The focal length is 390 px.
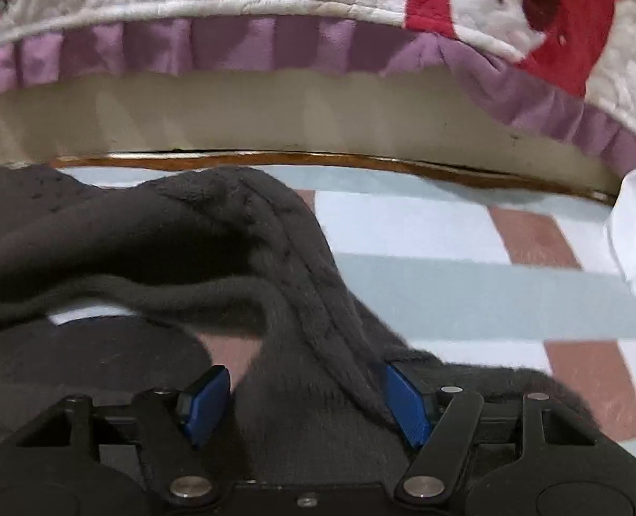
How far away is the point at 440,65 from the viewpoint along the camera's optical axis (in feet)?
0.834

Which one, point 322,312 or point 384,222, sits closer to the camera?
point 322,312

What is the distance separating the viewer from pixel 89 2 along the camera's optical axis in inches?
8.44

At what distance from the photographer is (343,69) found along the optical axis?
263mm

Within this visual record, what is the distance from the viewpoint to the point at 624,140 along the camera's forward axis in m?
0.273

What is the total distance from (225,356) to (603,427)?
207mm

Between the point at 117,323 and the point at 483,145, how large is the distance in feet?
1.007

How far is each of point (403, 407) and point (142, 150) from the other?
31.1 cm

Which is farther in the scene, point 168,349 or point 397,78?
point 397,78

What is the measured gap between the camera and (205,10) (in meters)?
0.228

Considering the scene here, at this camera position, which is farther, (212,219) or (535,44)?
(535,44)

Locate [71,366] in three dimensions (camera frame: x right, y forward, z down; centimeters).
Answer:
(-11.4, 15.1, 4.9)

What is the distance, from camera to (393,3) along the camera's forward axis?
225mm

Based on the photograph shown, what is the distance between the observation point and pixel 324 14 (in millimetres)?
234

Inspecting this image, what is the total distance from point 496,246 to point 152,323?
0.747ft

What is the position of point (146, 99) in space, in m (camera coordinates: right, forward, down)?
(-0.139, 0.285, -0.133)

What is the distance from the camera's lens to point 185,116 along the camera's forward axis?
11.73 inches

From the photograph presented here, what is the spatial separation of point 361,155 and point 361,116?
0.124 ft

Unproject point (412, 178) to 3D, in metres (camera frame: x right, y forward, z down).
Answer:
(0.077, 0.310, -0.065)

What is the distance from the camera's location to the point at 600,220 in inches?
11.75

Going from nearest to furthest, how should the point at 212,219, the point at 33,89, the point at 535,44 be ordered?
the point at 212,219 < the point at 535,44 < the point at 33,89

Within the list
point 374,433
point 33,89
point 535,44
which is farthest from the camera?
point 33,89

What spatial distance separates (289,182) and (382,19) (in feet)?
0.459
